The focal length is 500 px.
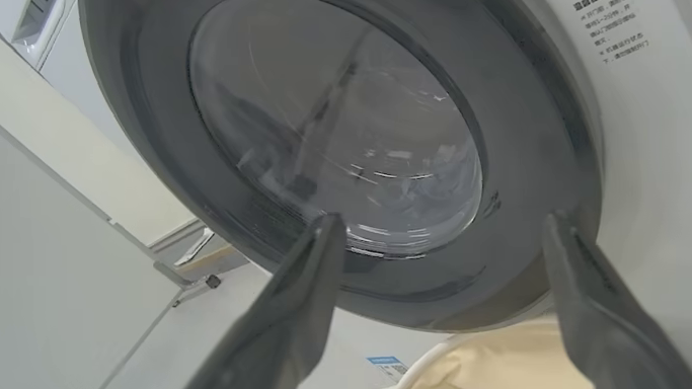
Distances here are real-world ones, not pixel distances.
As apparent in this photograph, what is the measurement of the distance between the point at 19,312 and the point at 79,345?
0.617 ft

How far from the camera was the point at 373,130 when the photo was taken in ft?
1.666

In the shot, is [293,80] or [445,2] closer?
[445,2]

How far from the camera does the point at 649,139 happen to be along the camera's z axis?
0.322 metres

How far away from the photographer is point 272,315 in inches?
3.35

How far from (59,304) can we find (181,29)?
1483 millimetres

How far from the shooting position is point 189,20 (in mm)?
443

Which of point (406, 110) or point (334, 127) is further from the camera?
point (334, 127)

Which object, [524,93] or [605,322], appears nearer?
[605,322]

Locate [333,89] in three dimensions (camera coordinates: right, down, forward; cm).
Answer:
(-1.1, -10.1, 48.7)

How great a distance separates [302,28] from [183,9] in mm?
96

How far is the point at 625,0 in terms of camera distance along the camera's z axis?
269 millimetres

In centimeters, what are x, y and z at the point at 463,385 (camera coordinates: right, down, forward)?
(14.1, 22.9, 60.0)

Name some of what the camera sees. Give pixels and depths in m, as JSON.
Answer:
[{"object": "door", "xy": [337, 96], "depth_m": 0.492}]

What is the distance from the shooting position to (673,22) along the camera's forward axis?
0.862 ft

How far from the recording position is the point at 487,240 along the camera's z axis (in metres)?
0.441

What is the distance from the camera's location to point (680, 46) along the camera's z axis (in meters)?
0.269

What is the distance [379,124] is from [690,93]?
28.4 cm
